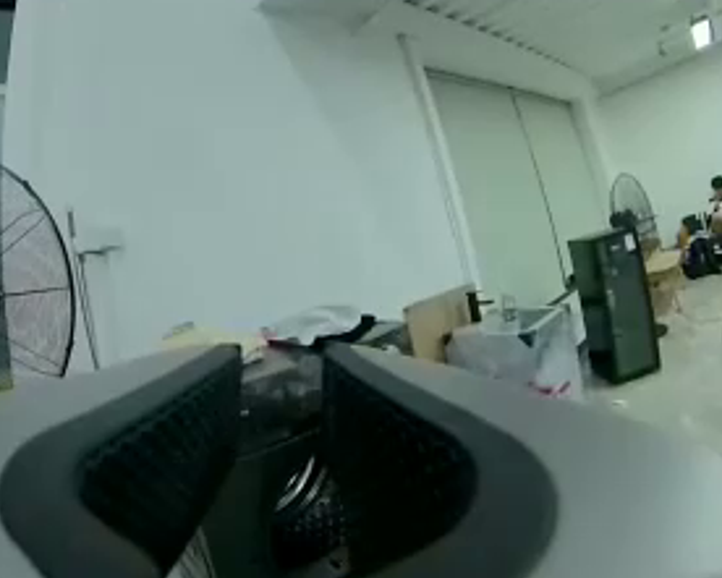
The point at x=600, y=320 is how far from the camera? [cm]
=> 268.0 centimetres from the camera.
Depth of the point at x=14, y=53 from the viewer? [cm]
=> 86.4 centimetres from the camera.
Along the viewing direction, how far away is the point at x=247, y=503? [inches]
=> Depth: 28.3 inches.
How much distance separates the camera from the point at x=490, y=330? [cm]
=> Roughly 197.6 centimetres from the viewpoint.
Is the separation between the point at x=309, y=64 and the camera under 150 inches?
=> yes
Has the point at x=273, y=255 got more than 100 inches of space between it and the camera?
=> no
